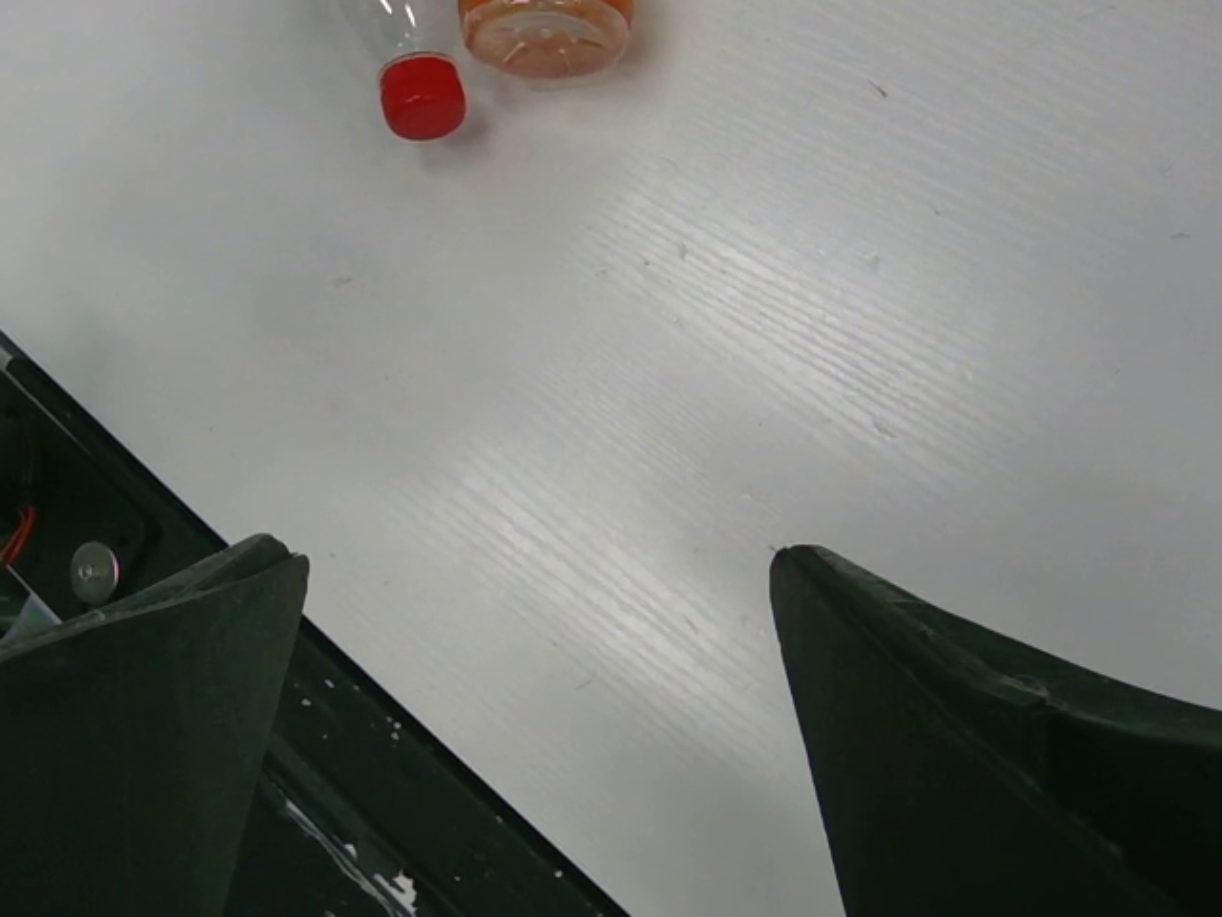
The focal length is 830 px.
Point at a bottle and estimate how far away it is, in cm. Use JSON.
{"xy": [550, 39], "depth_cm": 30.0}
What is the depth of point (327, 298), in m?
0.368
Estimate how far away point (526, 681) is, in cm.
32.8
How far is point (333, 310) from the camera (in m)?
0.367
